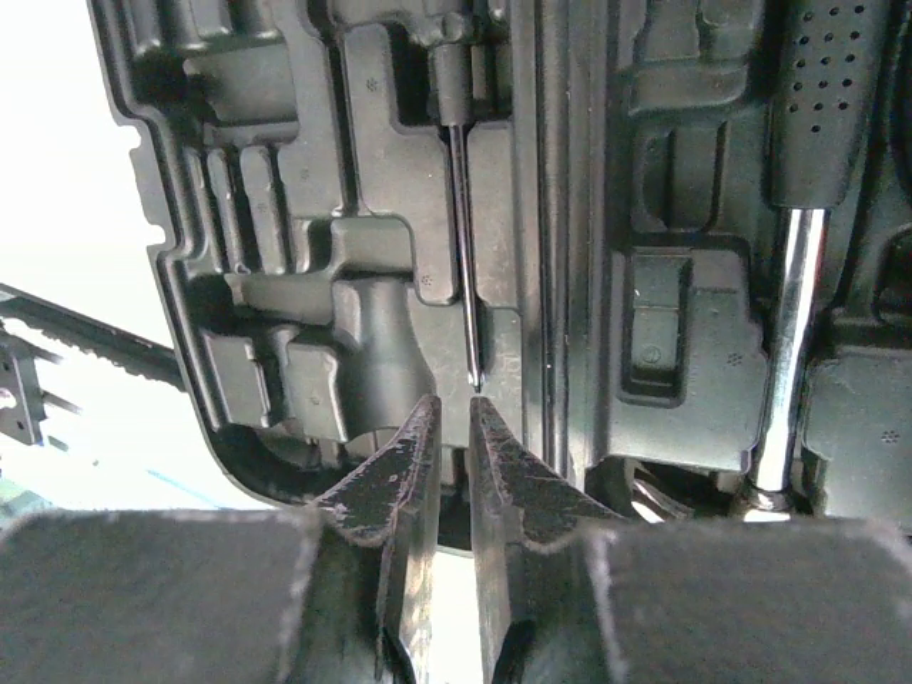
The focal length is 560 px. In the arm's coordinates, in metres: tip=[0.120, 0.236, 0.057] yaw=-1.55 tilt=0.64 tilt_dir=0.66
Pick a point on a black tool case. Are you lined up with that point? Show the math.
Black tool case: pixel (289, 160)
Where the gripper would land if it went straight down: (495, 358)
Gap right in the picture ≈ -0.068 m
Gap up in the picture ≈ 0.058 m
Picture right, in the arm's axes = (cos(yaw), sin(yaw)) = (cos(-1.55), sin(-1.55)) = (0.021, -1.000)
Picture up, in the arm's axes = (-sin(yaw), cos(yaw)) = (1.000, 0.021)
Move = gap right × picture right + gap up × picture up = -0.068 × (0.021, -1.000) + 0.058 × (1.000, 0.021) = (0.057, 0.069) m
New position = tip + move = (0.120, 0.236) + (0.057, 0.069) = (0.177, 0.305) m
Length of the move = √(0.057² + 0.069²) = 0.089 m
Lined up (within 0.02 m)? 0.089 ≥ 0.02, so no
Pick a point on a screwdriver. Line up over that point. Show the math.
Screwdriver: pixel (451, 57)
Where the gripper would land if it went straight down: (495, 358)
Gap right in the picture ≈ -0.013 m
Gap up in the picture ≈ 0.085 m
Picture right, in the arm's axes = (cos(yaw), sin(yaw)) = (cos(-1.55), sin(-1.55)) = (0.021, -1.000)
Picture up, in the arm's axes = (-sin(yaw), cos(yaw)) = (1.000, 0.021)
Move = gap right × picture right + gap up × picture up = -0.013 × (0.021, -1.000) + 0.085 × (1.000, 0.021) = (0.085, 0.015) m
New position = tip + move = (0.120, 0.236) + (0.085, 0.015) = (0.205, 0.251) m
Length of the move = √(0.085² + 0.015²) = 0.086 m
Lined up to begin with (within 0.02 m)? 0.086 ≥ 0.02, so no
